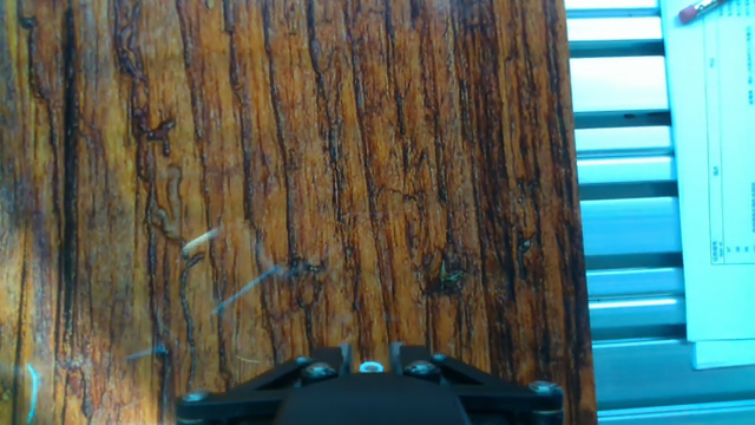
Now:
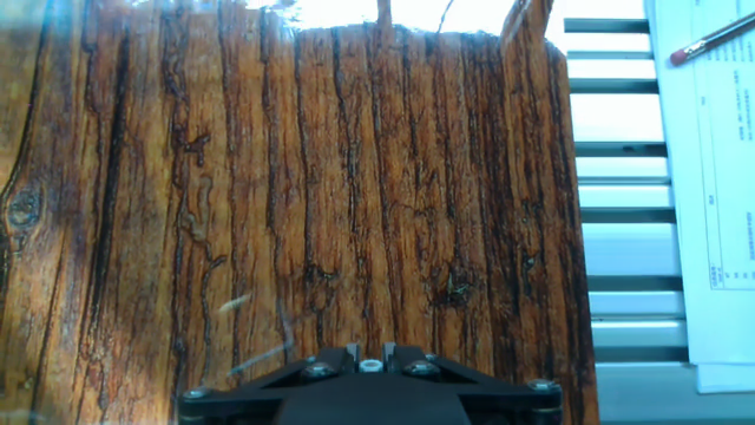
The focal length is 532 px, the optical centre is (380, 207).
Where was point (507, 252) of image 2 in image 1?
[502, 235]
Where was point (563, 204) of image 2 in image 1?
[560, 182]
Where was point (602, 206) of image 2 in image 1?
[601, 181]
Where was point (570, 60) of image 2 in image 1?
[570, 20]
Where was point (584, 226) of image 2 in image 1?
[583, 203]
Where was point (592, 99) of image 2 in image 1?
[594, 63]
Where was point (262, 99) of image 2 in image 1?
[230, 77]
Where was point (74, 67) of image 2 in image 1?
[13, 47]
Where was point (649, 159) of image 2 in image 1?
[651, 129]
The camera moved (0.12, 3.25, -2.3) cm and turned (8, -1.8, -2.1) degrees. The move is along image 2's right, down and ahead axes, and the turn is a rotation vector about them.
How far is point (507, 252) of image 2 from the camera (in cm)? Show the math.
In image 1: (502, 235)
Lens distortion: small
Without the rotation = (502, 235) rotated by (-8, 1.8, 2.1) degrees = (520, 316)
Disparity in y = 316 − 252 = 64 px
Pixels from centre = 316 − 207 = 109 px
Depth = (focal length × move down − pixels from centre × move ahead) / disparity = (532 × 3.25 − 109 × (-2.3)) / 64 = (1729 − (-250.7)) / 64 = 1979.7 / 64 = 30.9 cm
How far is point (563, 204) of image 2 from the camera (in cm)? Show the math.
In image 1: (560, 182)
Lens distortion: small
Without the rotation = (560, 182) rotated by (-8, 1.8, 2.1) degrees = (579, 264)
Disparity in y = 264 − 204 = 60 px
Pixels from centre = 264 − 207 = 57 px
Depth = (focal length × move down − pixels from centre × move ahead) / disparity = (532 × 3.25 − 57 × (-2.3)) / 60 = (1729 − (-131.1)) / 60 = 1860.1 / 60 = 31.0 cm
